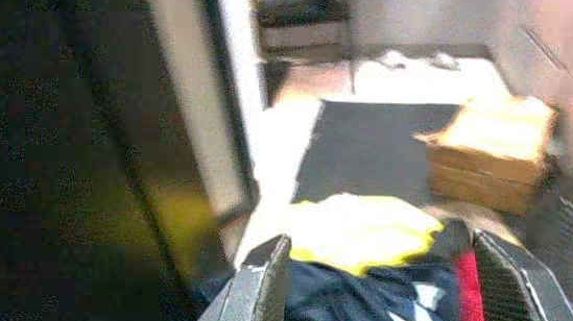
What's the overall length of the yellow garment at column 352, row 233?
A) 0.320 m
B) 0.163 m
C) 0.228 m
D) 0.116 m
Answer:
B) 0.163 m
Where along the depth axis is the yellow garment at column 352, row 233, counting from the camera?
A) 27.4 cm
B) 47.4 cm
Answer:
B) 47.4 cm
